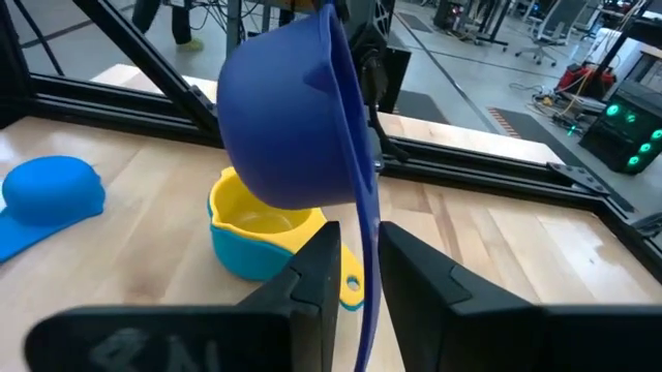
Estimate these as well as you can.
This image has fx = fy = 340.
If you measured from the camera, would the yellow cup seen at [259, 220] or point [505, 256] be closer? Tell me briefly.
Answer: Should be the yellow cup seen at [259, 220].
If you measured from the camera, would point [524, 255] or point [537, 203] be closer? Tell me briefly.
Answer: Should be point [524, 255].
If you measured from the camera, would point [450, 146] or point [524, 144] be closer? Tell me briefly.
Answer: Should be point [450, 146].
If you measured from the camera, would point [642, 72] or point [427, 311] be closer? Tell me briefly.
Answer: Should be point [427, 311].
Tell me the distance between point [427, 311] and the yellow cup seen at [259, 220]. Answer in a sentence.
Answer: They're about 0.234 metres apart.
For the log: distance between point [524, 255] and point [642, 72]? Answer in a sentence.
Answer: It comes to 3.828 metres.
